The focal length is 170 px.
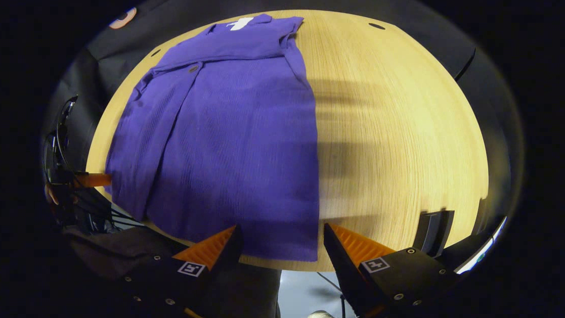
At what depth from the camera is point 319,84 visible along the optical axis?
18.2 centimetres

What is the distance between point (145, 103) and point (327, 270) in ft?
1.328

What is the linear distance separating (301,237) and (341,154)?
10.2cm

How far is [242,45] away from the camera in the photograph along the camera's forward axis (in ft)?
0.668

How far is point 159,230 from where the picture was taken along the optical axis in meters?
0.166

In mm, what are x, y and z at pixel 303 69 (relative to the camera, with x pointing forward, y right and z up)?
(187, 29, 136)

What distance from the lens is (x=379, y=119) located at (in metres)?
0.162

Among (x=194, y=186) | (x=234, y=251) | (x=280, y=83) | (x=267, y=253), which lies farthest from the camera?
(x=280, y=83)

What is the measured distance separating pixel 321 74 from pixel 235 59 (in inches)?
5.30

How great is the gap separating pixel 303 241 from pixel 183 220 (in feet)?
0.452

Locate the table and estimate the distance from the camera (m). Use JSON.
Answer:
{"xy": [398, 126], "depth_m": 0.158}

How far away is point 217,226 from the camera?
5.90 inches

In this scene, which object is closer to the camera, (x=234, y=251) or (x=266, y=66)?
(x=234, y=251)

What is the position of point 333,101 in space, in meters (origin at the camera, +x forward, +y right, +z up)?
(0.173, 0.059, 0.076)

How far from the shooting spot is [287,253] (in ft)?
0.455

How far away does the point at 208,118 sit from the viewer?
180 millimetres

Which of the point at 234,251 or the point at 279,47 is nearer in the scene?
the point at 234,251

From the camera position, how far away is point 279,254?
0.457 ft
